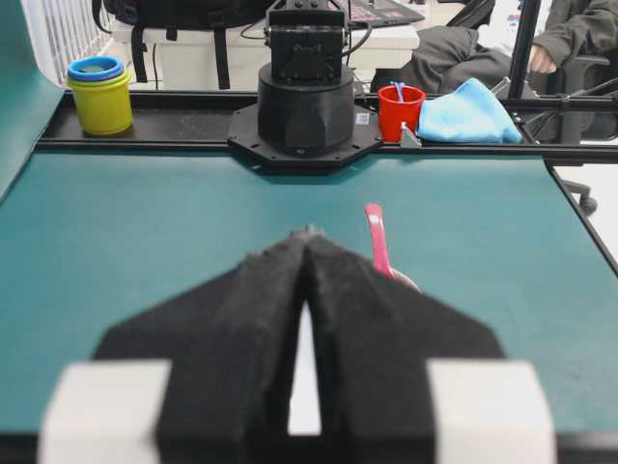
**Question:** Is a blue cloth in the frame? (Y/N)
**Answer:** Y.

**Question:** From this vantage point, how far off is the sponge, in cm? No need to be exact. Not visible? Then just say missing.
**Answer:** missing

